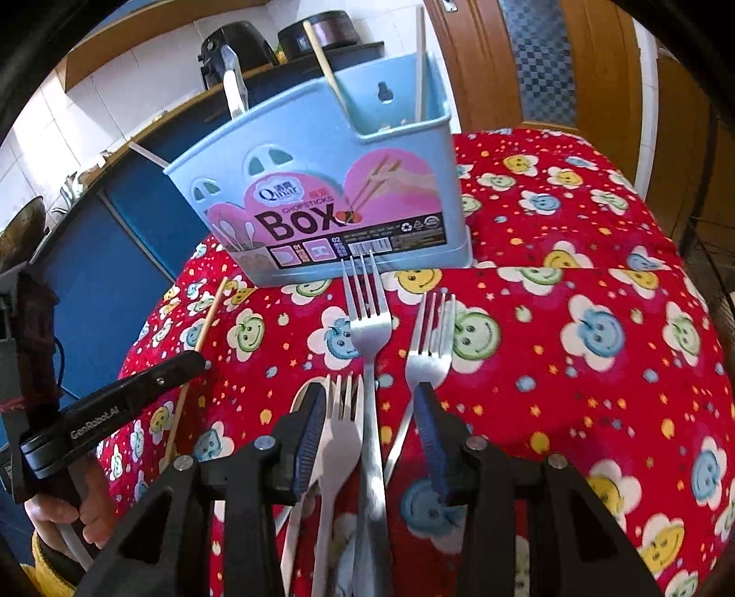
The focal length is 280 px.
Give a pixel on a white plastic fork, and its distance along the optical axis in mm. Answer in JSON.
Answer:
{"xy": [342, 423], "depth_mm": 135}

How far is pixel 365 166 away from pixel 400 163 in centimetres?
1.8

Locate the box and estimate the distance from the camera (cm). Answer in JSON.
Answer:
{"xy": [322, 183], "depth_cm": 13.5}

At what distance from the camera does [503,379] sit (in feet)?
0.40

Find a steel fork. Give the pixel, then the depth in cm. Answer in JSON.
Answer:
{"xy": [367, 329], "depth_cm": 16.4}

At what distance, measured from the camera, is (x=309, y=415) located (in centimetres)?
9.7

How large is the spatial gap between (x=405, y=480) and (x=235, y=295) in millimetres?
202

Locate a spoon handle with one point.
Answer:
[234, 87]

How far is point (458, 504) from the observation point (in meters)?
0.07

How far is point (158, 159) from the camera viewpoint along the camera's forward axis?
0.446 ft

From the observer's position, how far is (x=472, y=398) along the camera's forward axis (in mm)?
124

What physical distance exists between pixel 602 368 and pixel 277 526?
18.2cm

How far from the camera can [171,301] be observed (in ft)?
0.98

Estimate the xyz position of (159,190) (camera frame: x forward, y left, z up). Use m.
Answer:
(0.442, 0.455, 0.280)

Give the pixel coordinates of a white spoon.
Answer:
(297, 397)

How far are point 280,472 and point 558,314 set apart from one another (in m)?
0.14

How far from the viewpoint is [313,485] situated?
0.12 metres

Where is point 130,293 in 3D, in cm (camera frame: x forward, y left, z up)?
(45.1, 51.9, 5.7)

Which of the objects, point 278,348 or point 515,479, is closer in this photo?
point 515,479

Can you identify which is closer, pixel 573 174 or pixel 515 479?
pixel 515 479

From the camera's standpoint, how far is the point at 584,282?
0.12m

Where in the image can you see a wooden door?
(486, 59)
